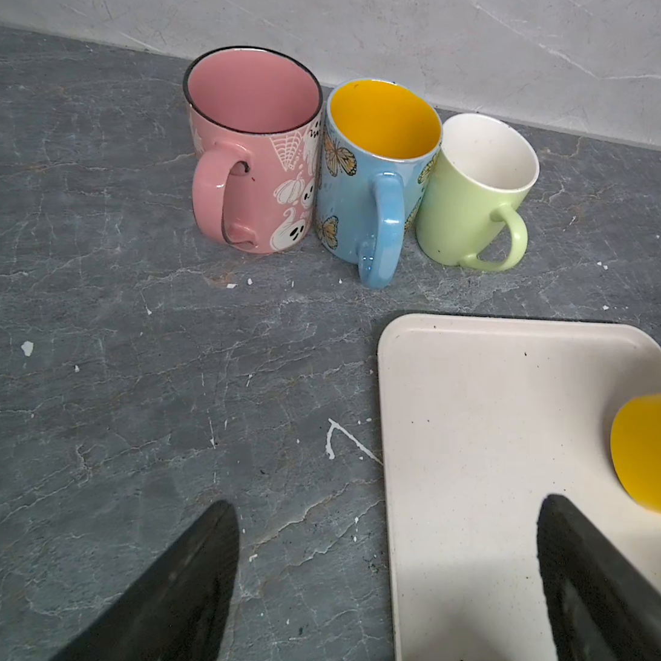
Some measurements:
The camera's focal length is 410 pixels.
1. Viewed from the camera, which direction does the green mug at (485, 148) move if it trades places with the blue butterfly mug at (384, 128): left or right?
left
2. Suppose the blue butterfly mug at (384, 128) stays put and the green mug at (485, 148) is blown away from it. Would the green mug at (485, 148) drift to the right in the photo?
yes
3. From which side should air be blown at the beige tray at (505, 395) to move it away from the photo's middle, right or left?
left
